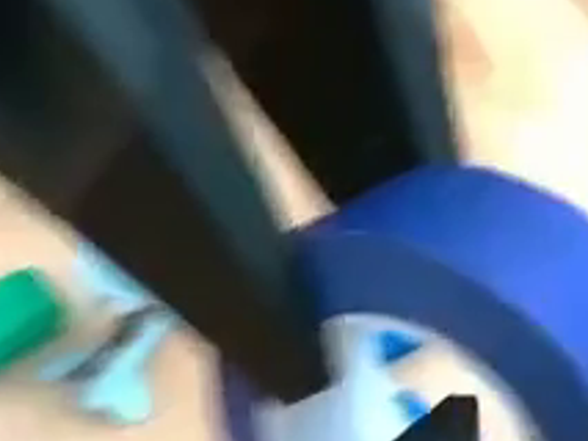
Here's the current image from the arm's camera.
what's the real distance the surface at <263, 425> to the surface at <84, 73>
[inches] 2.0 inches.
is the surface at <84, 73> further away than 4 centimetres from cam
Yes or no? Yes.
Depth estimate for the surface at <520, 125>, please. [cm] 41.2 centimetres.
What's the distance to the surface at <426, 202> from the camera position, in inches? 4.1 inches.
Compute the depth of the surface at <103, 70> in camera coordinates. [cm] 9.8 centimetres.
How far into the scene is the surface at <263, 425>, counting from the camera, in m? 0.122 metres.
